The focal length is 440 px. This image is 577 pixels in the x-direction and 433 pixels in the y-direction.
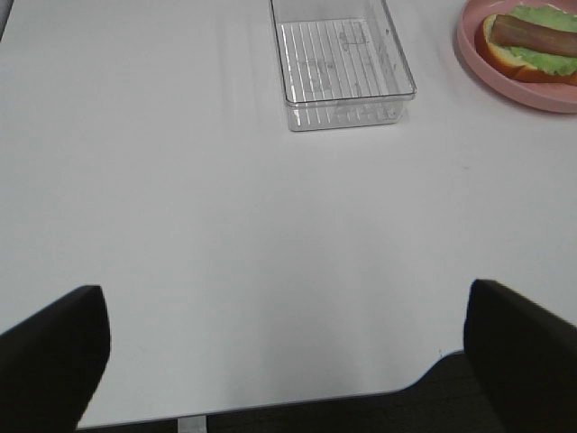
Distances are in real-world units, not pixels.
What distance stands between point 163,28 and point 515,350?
54.6 centimetres

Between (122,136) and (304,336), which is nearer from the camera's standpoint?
(304,336)

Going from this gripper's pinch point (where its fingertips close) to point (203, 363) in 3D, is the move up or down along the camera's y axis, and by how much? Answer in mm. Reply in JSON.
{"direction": "down", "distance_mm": 99}

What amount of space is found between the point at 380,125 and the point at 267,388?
289mm

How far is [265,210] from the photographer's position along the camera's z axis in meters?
0.423

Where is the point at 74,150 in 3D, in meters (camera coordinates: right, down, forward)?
(-0.214, -0.047, 0.453)

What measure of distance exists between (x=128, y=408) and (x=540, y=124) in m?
0.483

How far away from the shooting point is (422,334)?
1.196 feet

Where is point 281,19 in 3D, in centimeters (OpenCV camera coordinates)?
(-0.6, -22.2, 56.0)

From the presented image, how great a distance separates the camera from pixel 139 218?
0.415 metres

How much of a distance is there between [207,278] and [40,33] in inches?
14.90

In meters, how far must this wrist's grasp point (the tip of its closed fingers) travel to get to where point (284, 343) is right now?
0.252

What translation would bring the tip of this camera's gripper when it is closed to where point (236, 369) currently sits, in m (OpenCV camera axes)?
(-0.039, 0.102, 0.226)

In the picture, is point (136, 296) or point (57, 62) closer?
point (136, 296)

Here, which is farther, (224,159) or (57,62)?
(57,62)

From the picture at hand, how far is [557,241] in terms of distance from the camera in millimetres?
414

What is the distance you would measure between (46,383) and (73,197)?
1.210 feet

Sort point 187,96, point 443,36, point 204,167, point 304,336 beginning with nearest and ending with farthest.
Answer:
point 304,336
point 204,167
point 187,96
point 443,36

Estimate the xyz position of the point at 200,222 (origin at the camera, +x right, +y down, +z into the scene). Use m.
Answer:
(-0.080, 0.024, 0.414)

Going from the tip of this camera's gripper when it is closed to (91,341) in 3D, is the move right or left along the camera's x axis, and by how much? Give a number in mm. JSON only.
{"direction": "left", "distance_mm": 48}

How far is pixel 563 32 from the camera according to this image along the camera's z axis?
51.8 centimetres

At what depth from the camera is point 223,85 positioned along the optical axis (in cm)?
50.4

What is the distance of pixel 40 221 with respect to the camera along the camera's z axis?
41.1 centimetres

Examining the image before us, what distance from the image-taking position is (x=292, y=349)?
0.356 meters

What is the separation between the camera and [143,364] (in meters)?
0.348

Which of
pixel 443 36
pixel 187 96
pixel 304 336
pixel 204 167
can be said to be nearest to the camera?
pixel 304 336

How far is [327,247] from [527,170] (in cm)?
22.6
